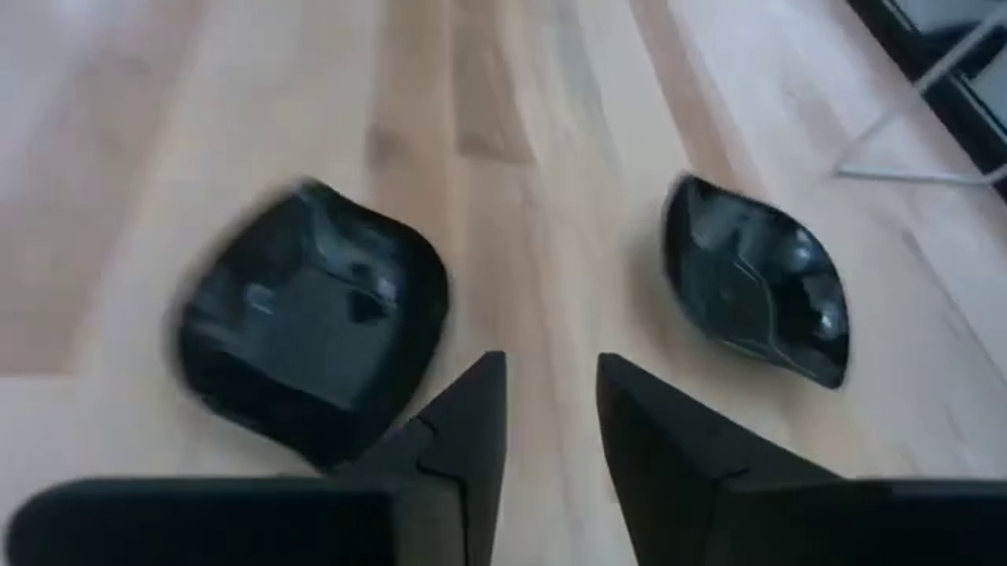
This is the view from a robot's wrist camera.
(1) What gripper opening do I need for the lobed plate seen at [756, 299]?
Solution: 8.1 cm
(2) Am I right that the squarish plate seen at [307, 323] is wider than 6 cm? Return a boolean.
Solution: True
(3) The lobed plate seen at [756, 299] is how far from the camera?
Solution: 21.6 cm
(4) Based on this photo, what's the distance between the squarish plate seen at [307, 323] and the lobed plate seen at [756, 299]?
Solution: 18.1 cm
